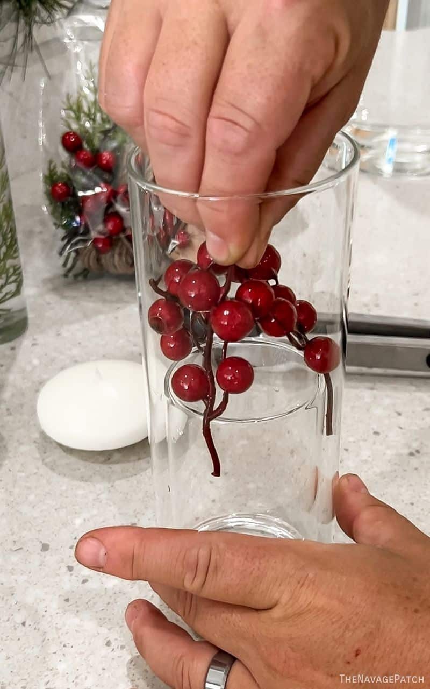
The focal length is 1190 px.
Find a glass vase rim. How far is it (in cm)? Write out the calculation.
Location: (255, 196)
Endpoints: (137, 185), (356, 167)
Span in pixels = √((356 − 137)² + (185 − 167)²) = 220 px
Physical span ≈ 9.4 cm
Distance = focal length × physical span / span in pixels = 1190 × 9.4 / 220 = 50.8 cm
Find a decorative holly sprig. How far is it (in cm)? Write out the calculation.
Location: (230, 328)
Endpoints: (150, 282), (334, 369)
Span in pixels = √((334 − 150)² + (369 − 282)²) = 204 px
Physical span ≈ 9.3 cm
Distance = focal length × physical span / span in pixels = 1190 × 9.3 / 204 = 54.2 cm
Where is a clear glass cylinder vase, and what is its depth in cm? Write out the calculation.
Location: (284, 395)
Endpoints: (242, 530), (248, 196)
Span in pixels = √((248 − 242)² + (530 − 196)²) = 334 px
Physical span ≈ 16.4 cm
Distance = focal length × physical span / span in pixels = 1190 × 16.4 / 334 = 58.4 cm
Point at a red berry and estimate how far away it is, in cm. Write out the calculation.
Location: (199, 290)
Endpoints: (177, 292), (220, 289)
Span in pixels = √((220 − 177)² + (292 − 289)²) = 43 px
Physical span ≈ 1.9 cm
Distance = focal length × physical span / span in pixels = 1190 × 1.9 / 43 = 52.6 cm
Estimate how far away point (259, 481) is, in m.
0.629
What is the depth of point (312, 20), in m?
0.438
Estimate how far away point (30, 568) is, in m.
0.612
